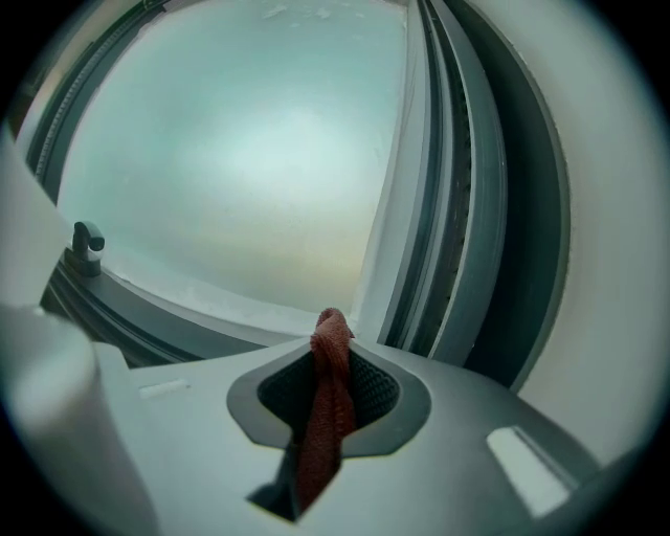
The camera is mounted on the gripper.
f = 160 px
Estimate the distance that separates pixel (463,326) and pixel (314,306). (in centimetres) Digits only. 11.3
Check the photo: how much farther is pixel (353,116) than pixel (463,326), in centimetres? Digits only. 5.8
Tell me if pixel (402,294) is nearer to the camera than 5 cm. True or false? false
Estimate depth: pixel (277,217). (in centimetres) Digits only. 12.6
